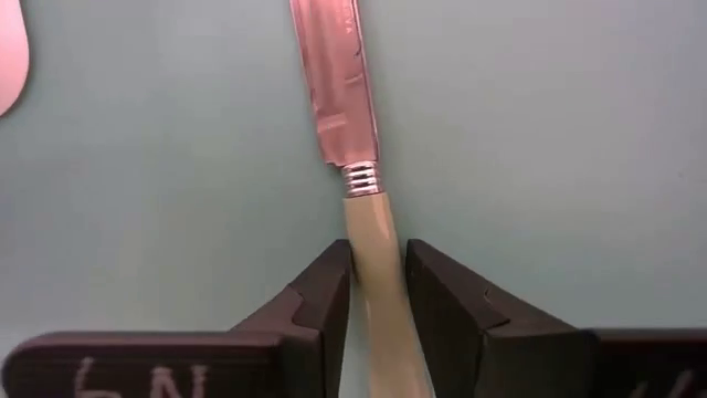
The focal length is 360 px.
### Say the depth of the point at (393, 102). In centimetres, please. Answer in JSON.
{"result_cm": 8.8}

### camera to the point at (55, 55) distance pls
In centimetres, please. Answer in JSON.
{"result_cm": 9.7}

### Range to the point at (252, 182) (centimetres)? Answer in JSON.
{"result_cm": 9.4}

### What's the depth to the point at (118, 149) (centimetres)? Answer in JSON.
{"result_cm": 9.8}

